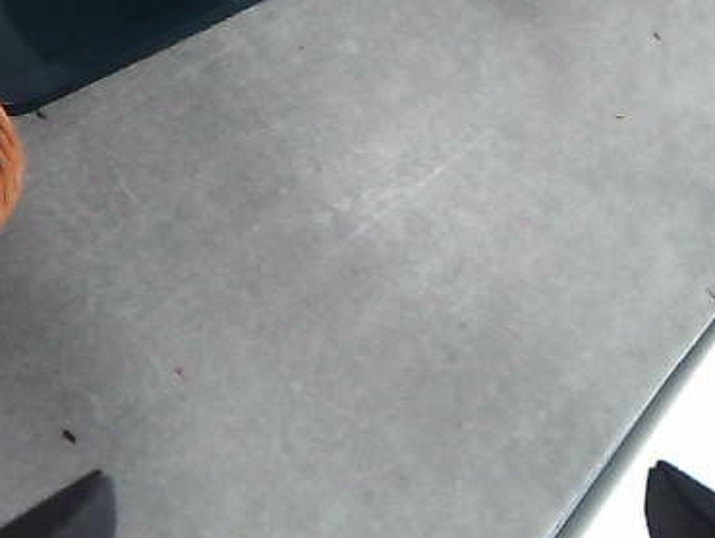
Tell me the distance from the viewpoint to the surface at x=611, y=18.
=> ~49.3 centimetres
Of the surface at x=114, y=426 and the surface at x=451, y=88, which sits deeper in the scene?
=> The surface at x=451, y=88
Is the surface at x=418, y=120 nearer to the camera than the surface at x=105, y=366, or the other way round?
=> The surface at x=105, y=366
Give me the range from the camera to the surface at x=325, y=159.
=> ~38.0 centimetres
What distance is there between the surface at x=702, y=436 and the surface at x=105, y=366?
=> ~27.0 centimetres
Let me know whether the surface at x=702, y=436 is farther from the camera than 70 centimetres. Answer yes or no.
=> No
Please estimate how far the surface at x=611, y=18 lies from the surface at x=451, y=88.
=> ~13.1 centimetres
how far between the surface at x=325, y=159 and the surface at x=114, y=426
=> ~14.4 centimetres
